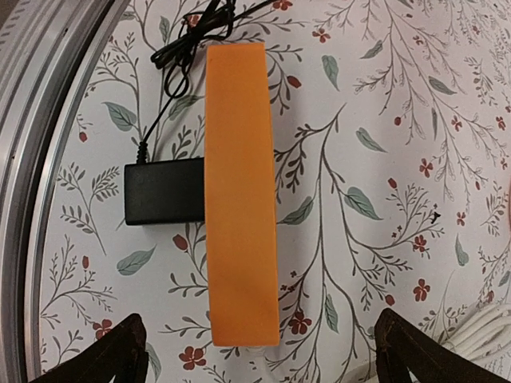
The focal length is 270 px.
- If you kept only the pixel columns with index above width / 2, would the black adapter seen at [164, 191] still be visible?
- No
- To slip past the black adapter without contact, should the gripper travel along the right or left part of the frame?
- Right
